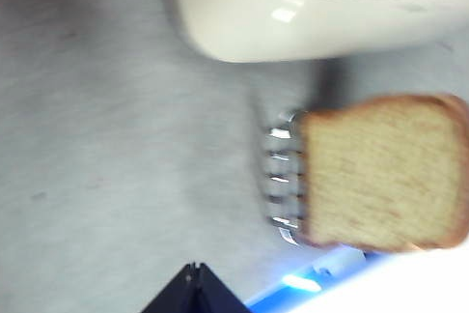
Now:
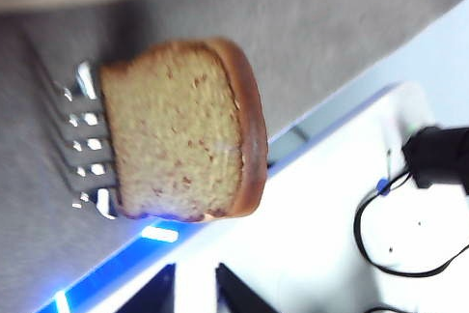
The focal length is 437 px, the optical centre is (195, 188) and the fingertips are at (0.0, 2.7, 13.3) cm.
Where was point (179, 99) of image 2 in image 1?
[401, 145]
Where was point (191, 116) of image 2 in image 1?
[413, 160]
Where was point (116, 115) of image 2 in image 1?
[319, 155]
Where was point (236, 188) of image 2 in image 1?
[461, 227]
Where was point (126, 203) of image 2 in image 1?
[312, 232]
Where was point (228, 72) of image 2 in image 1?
[466, 124]
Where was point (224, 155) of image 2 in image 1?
[449, 195]
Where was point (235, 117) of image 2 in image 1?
out of view
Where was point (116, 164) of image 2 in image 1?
[306, 197]
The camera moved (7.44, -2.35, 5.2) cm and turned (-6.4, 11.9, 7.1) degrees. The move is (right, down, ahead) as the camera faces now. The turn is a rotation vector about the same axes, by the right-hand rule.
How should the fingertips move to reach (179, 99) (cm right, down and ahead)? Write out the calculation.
Match in image 1: (401, 145)
Lens distortion: small
With the camera's turn undone = (401, 145) rotated by (6.4, -11.9, -7.1) degrees = (292, 81)
Disparity in x = 292 - 179 = 113 px
Pixels from centre = 292 - 195 = 97 px
Depth = (focal length · move right - pixels from centre · move ahead) / disparity = (437 · 7.44 - 97 · 5.2) / 113 = (3251.28 - 504.4) / 113 = 2746.88 / 113 = 24.3 cm
Right of the camera = (x - centre x) · depth / focal length = (179 - 195) · 24.3 / 437 = -0.9 cm
Down from the camera = (y - centre y) · depth / focal length = (99 - 188) · 24.3 / 437 = -4.9 cm
From the fingertips = (right, down, depth) - fingertips = (-0.9, -4.9, 24.3) - (0.0, 2.7, 13.3) = (-0.9, -7.6, 11.0) cm
Is that point where the fingertips would close? no
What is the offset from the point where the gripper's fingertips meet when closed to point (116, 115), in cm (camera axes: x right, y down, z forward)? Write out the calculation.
Match in image 1: (319, 155)
Lens distortion: small
With the camera's turn undone = (319, 155) rotated by (6.4, -11.9, -7.1) degrees = (219, 98)
Disparity in x = 219 - 116 = 103 px
Pixels from centre = 219 - 195 = 24 px
Depth = (focal length · move right - pixels from centre · move ahead) / disparity = (437 · 7.44 - 24 · 5.2) / 103 = (3251.28 - 124.8) / 103 = 3126.48 / 103 = 30.4 cm
Right of the camera = (x - centre x) · depth / focal length = (116 - 195) · 30.4 / 437 = -5.5 cm
Down from the camera = (y - centre y) · depth / focal length = (115 - 188) · 30.4 / 437 = -5.1 cm
From the fingertips = (right, down, depth) - fingertips = (-5.5, -5.1, 30.4) - (0.0, 2.7, 13.3) = (-5.5, -7.8, 17.1) cm
Is that point where the fingertips would close? no
